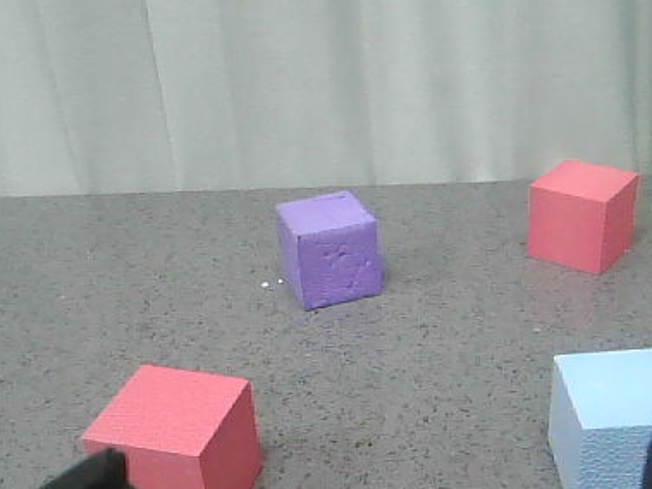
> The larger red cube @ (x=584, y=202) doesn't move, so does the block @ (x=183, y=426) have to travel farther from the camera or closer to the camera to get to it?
Farther.
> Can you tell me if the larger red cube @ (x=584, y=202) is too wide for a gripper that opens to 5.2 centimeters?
Yes.
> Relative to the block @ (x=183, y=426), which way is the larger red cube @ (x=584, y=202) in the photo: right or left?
Right.
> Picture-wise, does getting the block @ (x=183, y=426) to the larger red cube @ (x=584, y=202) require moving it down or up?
Up.
